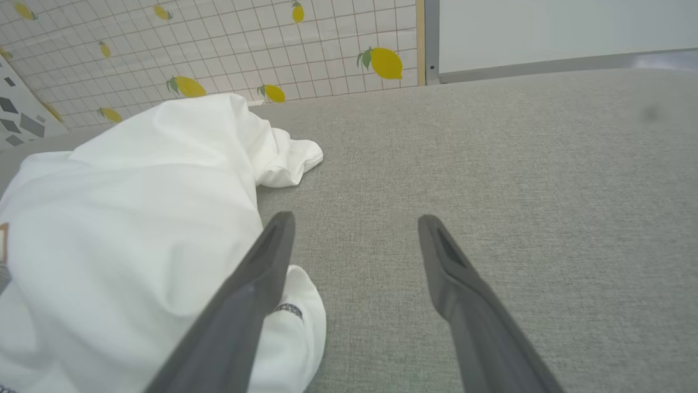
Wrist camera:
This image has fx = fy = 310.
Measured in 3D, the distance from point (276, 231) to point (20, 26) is 124.3 cm.
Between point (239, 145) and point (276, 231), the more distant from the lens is point (239, 145).
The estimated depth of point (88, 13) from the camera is 77.8 cm.
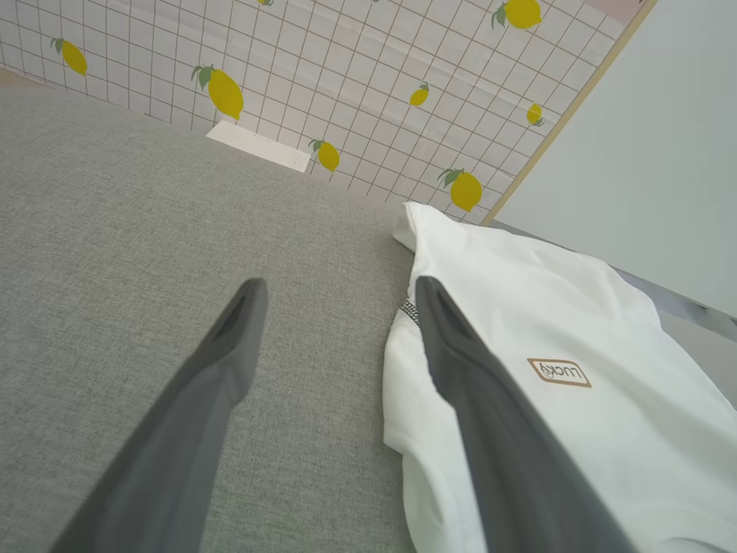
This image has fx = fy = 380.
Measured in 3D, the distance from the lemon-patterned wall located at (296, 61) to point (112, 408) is 74.3 cm.
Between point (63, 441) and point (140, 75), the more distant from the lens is point (140, 75).
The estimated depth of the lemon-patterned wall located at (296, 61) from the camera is 71.9 cm.
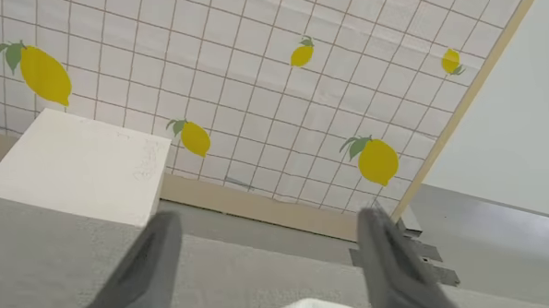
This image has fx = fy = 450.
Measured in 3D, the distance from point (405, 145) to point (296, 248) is 26.7 cm.
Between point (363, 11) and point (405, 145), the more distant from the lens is point (405, 145).
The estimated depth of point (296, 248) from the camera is 84.1 cm.
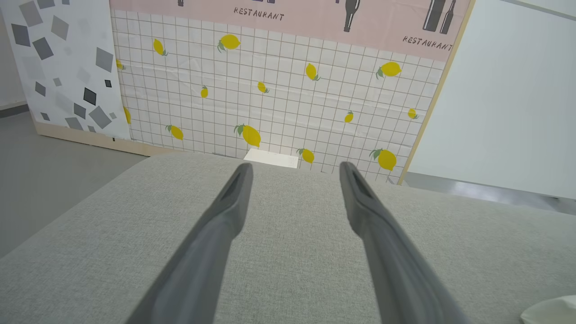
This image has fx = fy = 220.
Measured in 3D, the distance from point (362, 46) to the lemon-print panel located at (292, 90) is 28.0 cm.
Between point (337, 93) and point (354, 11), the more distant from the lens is point (337, 93).
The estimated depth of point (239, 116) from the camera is 90.6 cm.
